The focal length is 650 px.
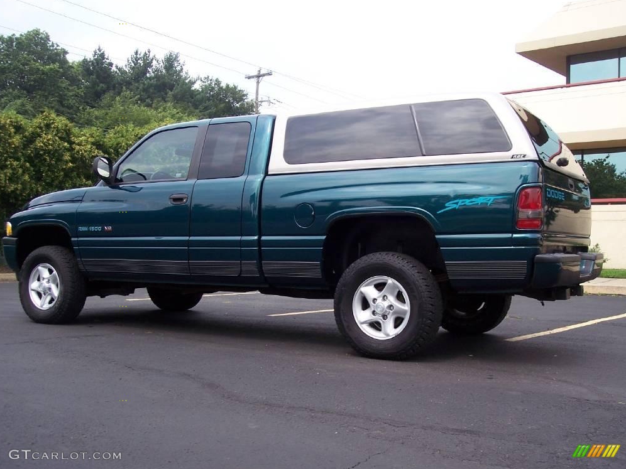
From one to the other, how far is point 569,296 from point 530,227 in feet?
2.81

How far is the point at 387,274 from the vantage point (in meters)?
4.95

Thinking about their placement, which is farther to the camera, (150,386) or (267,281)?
(267,281)

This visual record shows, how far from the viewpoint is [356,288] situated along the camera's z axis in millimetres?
5066

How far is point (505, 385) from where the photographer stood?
433cm

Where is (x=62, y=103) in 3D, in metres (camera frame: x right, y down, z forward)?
(-20.98, -10.95, 54.18)

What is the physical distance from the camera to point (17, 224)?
702cm

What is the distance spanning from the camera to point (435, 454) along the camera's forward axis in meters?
3.06

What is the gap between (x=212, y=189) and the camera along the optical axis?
581 cm

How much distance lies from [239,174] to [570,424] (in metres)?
3.44

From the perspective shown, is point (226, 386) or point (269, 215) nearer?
point (226, 386)

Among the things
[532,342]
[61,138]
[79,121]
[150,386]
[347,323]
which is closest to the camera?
[150,386]

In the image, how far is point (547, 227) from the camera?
4618mm

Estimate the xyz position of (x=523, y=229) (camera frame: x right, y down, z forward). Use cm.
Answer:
(147, -4, 451)

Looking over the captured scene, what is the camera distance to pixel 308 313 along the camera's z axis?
319 inches

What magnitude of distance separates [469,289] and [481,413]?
51.1 inches

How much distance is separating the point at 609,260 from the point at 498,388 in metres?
14.3

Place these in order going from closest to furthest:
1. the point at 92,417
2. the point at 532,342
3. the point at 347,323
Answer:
the point at 92,417, the point at 347,323, the point at 532,342

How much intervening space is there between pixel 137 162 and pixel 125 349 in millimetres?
2059

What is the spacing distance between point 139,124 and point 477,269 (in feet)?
146

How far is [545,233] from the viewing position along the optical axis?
4607 mm

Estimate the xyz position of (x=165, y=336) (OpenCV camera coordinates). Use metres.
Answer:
(-1.41, 0.98, 6.21)
